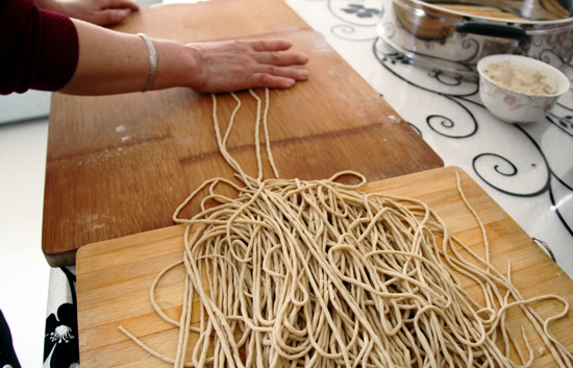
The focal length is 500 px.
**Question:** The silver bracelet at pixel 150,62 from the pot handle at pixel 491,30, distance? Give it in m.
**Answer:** 0.427

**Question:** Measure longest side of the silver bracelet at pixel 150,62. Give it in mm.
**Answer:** 63

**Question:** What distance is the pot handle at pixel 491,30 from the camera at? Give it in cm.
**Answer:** 63.6

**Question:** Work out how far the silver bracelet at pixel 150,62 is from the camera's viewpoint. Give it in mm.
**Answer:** 578

